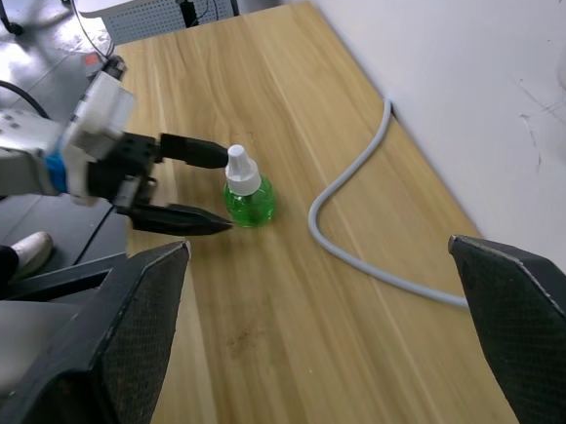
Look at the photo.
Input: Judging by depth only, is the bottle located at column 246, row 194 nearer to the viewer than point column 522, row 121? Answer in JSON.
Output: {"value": false}
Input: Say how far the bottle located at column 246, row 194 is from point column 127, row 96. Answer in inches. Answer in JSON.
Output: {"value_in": 4.6}
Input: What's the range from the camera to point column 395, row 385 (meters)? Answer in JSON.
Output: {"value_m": 0.265}
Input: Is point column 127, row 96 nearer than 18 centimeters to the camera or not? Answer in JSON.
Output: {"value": false}
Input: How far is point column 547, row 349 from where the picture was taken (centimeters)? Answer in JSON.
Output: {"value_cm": 6.7}
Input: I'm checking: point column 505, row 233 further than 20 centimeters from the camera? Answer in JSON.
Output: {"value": true}
